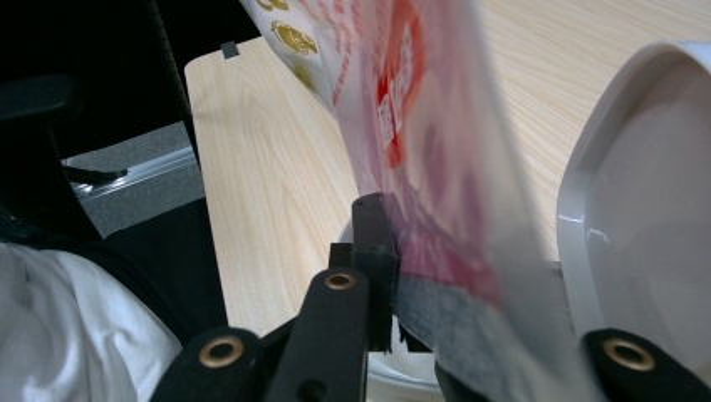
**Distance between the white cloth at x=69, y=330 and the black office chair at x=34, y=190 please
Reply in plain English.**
Best guess: 25.7 cm.

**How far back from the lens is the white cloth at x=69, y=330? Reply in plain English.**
The depth is 26.3 cm.

